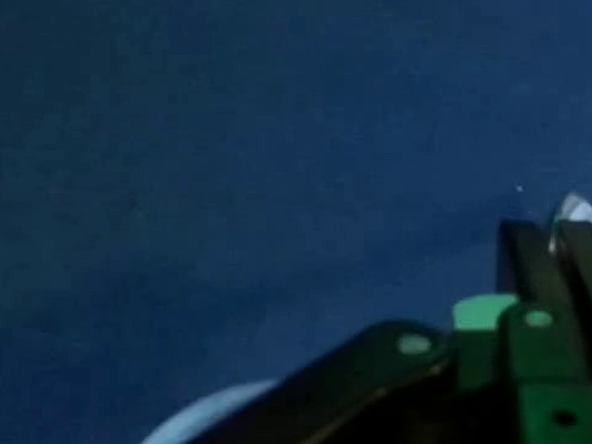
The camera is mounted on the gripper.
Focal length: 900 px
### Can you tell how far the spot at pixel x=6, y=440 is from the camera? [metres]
0.204 m

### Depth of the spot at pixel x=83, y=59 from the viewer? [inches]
8.1 in

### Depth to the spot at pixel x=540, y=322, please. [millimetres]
124 mm

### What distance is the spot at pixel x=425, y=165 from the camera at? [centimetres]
28.2 cm

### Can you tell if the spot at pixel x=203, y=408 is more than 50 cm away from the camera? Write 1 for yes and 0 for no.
0

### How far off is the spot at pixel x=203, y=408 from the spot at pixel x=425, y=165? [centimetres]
11.5 cm

